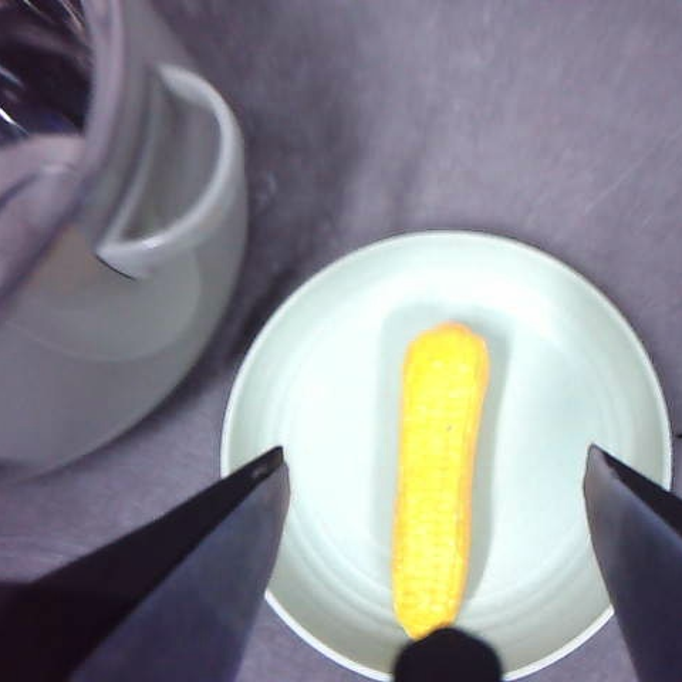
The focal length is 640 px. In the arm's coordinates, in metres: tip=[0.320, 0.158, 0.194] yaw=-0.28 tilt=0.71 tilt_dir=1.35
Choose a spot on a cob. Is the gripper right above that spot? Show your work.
Cob: pixel (438, 478)
Where the gripper would land: (448, 512)
Gap right in the picture ≈ -0.005 m
Gap up in the picture ≈ 0.014 m
Picture right, in the arm's axes = (cos(yaw), sin(yaw)) = (cos(-0.28), sin(-0.28)) = (0.961, -0.276)
Picture up, in the arm's axes = (-sin(yaw), cos(yaw)) = (0.276, 0.961)
Move = gap right × picture right + gap up × picture up = -0.005 × (0.961, -0.276) + 0.014 × (0.276, 0.961) = (-0.001, 0.015) m
Target = tip + move = (0.320, 0.158) + (-0.001, 0.015) = (0.319, 0.173) m
Length of the move = √((-0.001)² + 0.015²) = 0.015 m
Lined up (within 0.02 m)? 0.015 < 0.02, so yes
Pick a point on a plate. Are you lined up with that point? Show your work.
Plate: pixel (313, 385)
Where the gripper would land: (448, 512)
Gap right in the picture ≈ -0.068 m
Gap up in the picture ≈ 0.062 m
Picture right, in the arm's axes = (cos(yaw), sin(yaw)) = (cos(-0.28), sin(-0.28)) = (0.961, -0.276)
Picture up, in the arm's axes = (-sin(yaw), cos(yaw)) = (0.276, 0.961)
Move = gap right × picture right + gap up × picture up = -0.068 × (0.961, -0.276) + 0.062 × (0.276, 0.961) = (-0.048, 0.078) m
Target = tip + move = (0.320, 0.158) + (-0.048, 0.078) = (0.272, 0.236) m
Length of the move = √((-0.048)² + 0.078²) = 0.092 m
Lined up (within 0.02 m)? 0.092 ≥ 0.02, so no
